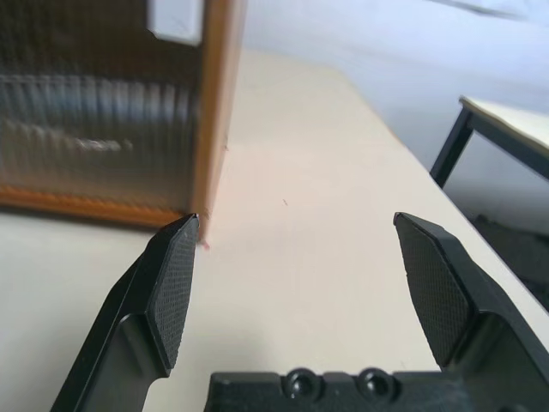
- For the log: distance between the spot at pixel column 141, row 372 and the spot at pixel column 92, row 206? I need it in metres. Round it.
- Around 0.18m.
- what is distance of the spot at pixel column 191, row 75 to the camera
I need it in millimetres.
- Around 175mm.
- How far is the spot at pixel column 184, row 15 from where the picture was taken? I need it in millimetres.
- Around 156mm.
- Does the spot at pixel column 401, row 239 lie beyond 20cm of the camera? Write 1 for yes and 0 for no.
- 0
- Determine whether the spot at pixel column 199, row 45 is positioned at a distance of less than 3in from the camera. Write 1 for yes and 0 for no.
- 0
